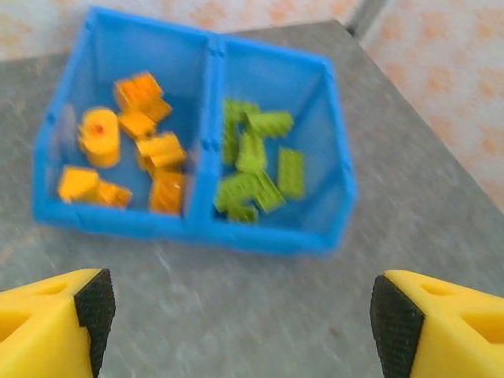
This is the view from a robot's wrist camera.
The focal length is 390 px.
In the left-right direction, the lime green brick at (266,124) is displaced from the claw by 0.03 m right.
In the gripper's forward direction, the gap from the tips to the lime green brick at (266,124) measures 0.41 m.
